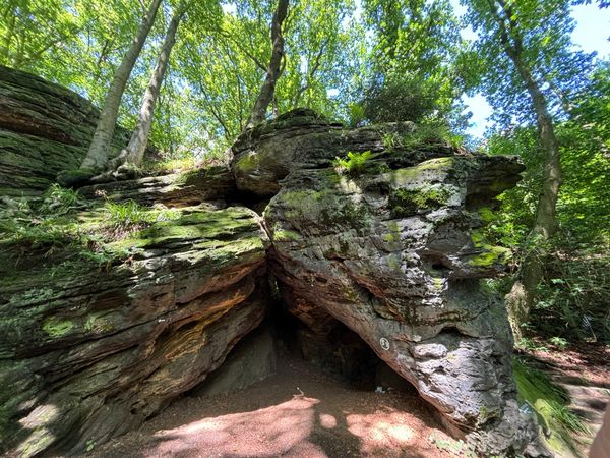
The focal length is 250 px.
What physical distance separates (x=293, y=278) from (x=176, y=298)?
113 inches

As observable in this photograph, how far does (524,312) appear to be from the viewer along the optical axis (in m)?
8.87

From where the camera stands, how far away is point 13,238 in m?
4.19

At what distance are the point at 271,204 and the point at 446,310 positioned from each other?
4456mm

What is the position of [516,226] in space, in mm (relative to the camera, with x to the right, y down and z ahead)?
(8451, -101, 9781)

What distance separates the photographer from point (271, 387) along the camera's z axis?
6578 millimetres

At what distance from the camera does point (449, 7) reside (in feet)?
38.1

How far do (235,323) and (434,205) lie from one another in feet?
18.4

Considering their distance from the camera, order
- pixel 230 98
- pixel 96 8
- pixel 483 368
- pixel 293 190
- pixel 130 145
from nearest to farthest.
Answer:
1. pixel 483 368
2. pixel 293 190
3. pixel 130 145
4. pixel 96 8
5. pixel 230 98

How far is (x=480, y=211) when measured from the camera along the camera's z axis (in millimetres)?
6297

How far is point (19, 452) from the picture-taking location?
343 centimetres

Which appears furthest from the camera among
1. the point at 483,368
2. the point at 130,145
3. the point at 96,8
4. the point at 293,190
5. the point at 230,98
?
the point at 230,98

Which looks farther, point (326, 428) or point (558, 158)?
point (558, 158)

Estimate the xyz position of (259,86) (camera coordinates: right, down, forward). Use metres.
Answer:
(-2.98, -9.40, 16.14)

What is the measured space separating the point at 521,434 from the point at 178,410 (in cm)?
661

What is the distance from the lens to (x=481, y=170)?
591 centimetres

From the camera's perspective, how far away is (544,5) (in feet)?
29.8

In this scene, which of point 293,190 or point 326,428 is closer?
point 326,428

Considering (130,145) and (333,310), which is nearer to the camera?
(333,310)

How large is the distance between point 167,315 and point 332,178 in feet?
15.2

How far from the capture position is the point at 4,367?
12.0 feet

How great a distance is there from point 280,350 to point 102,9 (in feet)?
59.3

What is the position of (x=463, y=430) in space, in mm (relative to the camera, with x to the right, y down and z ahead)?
(2907, 3692, 4512)
